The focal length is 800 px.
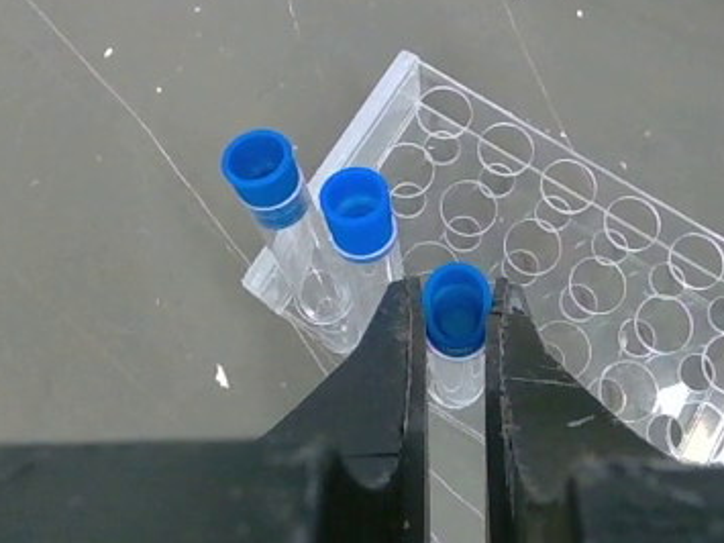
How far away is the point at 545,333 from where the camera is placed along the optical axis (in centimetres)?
22.5

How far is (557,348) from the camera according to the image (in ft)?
0.73

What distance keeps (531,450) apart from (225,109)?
191 millimetres

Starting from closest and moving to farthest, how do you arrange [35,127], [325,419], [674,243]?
1. [325,419]
2. [674,243]
3. [35,127]

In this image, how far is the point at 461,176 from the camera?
23.6 cm

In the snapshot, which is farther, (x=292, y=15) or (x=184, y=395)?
(x=292, y=15)

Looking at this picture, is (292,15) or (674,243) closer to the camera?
(674,243)

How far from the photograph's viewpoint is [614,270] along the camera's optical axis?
8.94 inches

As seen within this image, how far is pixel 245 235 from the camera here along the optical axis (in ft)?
0.78

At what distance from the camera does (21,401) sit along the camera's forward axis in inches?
9.14

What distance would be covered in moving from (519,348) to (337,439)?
1.43 inches

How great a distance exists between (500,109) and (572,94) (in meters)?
0.02

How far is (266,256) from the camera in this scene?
232 mm

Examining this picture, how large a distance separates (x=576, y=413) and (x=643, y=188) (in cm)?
16.4

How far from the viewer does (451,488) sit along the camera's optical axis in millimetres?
219

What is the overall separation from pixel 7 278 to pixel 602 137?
0.587ft

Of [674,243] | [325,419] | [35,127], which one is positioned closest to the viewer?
[325,419]

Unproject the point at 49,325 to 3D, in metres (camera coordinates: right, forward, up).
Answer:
(-0.086, 0.236, -0.015)

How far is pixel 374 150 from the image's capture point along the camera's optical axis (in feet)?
0.77

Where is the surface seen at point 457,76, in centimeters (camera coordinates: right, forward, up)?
(3.0, 24.3, 6.1)

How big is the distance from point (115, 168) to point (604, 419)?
19.4cm

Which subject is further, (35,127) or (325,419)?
(35,127)

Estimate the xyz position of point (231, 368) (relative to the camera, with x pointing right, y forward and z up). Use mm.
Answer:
(-35, 230, -26)
